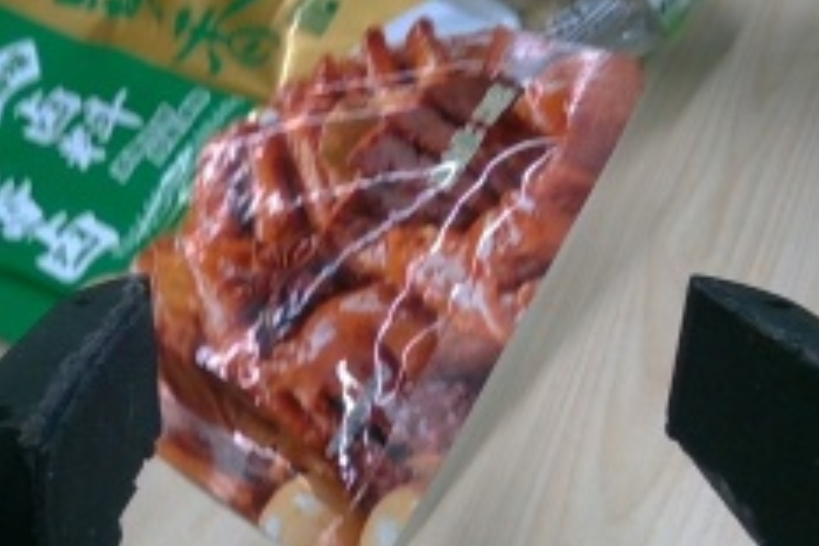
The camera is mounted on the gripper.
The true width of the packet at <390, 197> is 0.100m.
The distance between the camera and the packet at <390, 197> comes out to 0.207m.
